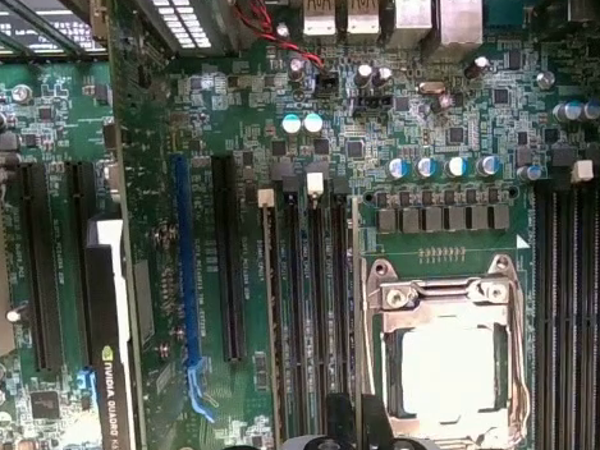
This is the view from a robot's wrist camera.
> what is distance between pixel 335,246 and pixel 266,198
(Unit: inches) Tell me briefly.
The segment joining pixel 335,246 and pixel 266,198 has a length of 1.5 inches.
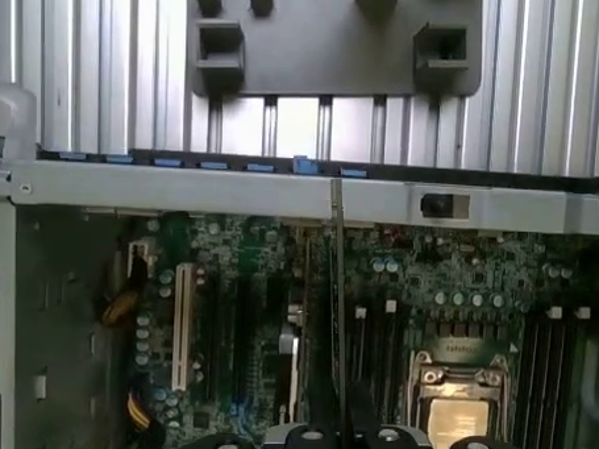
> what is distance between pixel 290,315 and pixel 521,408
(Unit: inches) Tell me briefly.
The segment joining pixel 290,315 and pixel 521,408 has a length of 7.8 inches.
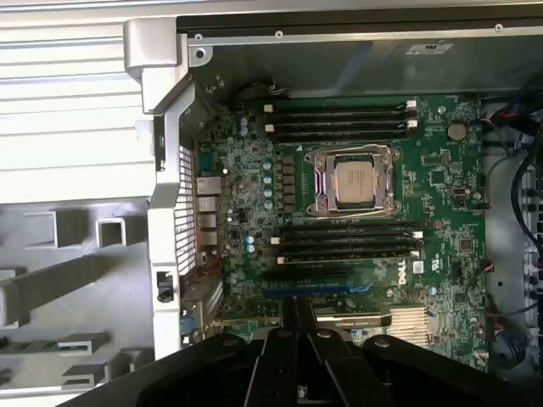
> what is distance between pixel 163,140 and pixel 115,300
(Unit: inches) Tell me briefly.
The segment joining pixel 163,140 and pixel 115,300 has a length of 9.2 inches.
